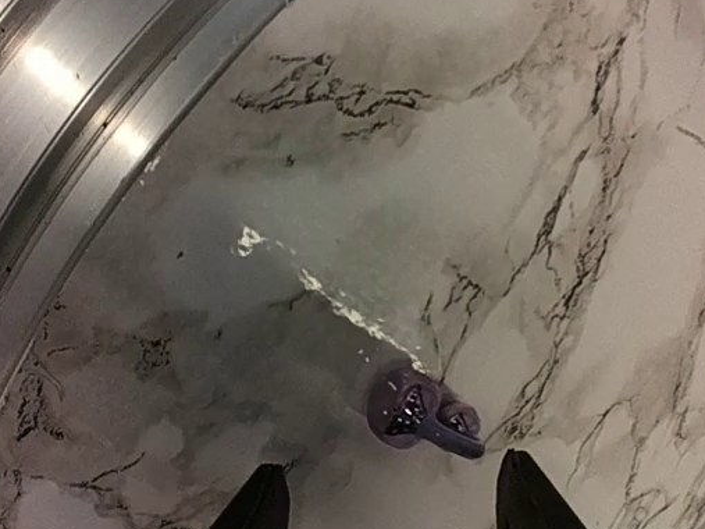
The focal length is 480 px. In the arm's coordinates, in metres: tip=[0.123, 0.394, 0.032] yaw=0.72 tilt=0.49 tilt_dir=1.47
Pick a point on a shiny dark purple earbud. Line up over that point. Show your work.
Shiny dark purple earbud: at (410, 408)
Going straight down, the gripper lands at: (353, 447)
Error right in the image ~ 0.007 m
Error up in the image ~ 0.016 m
Image right, in the arm's axes = (cos(yaw), sin(yaw)) = (cos(0.72), sin(0.72)) = (0.752, 0.659)
Image up, in the arm's axes = (-sin(yaw), cos(yaw)) = (-0.659, 0.752)
Move = error right * image right + error up * image up = 0.007 * (0.752, 0.659) + 0.016 * (-0.659, 0.752) = (-0.005, 0.017) m
New position = tip + move = (0.123, 0.394) + (-0.005, 0.017) = (0.118, 0.411) m
Distance to move = sqrt((-0.005)**2 + 0.017**2) = 0.018 m
Lined up before moving (within 0.02 m)? 0.018 < 0.02, so yes
